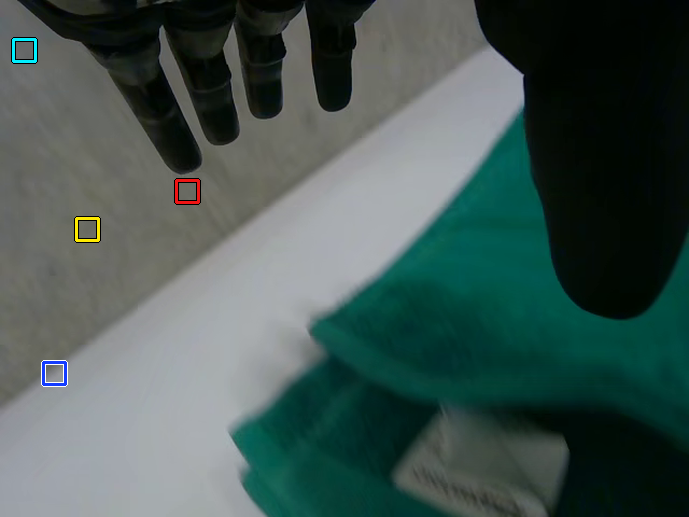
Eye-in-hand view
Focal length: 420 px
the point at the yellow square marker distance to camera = 538 mm
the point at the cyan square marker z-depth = 487 mm
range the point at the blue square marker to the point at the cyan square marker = 381 mm
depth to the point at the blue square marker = 506 mm
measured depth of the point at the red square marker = 595 mm
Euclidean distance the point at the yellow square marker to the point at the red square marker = 136 mm
